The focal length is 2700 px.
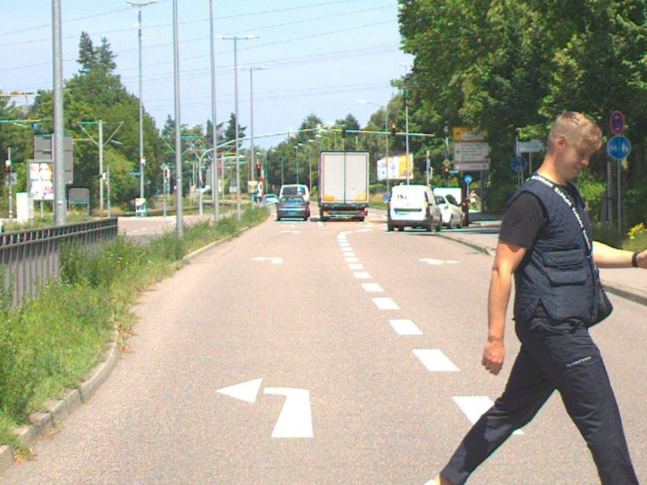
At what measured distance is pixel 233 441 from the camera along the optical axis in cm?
1615

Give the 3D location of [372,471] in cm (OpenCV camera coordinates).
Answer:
(26, 121, 1441)

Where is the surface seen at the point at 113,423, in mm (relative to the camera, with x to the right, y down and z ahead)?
(-1343, 1150, 17309)

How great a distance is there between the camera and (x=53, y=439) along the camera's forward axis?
15755 mm

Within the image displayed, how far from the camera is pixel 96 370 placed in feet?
64.8

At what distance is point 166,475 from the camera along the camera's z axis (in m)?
14.3

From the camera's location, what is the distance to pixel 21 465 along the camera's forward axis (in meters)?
14.2

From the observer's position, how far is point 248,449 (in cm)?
1560

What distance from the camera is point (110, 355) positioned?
21749mm

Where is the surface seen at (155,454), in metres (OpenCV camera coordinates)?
(-0.95, 1.20, 15.32)

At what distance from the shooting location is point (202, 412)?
18168mm

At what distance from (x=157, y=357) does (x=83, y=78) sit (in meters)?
18.3

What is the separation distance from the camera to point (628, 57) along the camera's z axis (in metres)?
70.2

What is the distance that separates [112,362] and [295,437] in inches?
198

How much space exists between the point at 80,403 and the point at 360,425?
1832 millimetres

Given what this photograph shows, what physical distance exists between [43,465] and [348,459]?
1705 millimetres

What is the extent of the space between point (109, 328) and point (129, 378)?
3.06 m
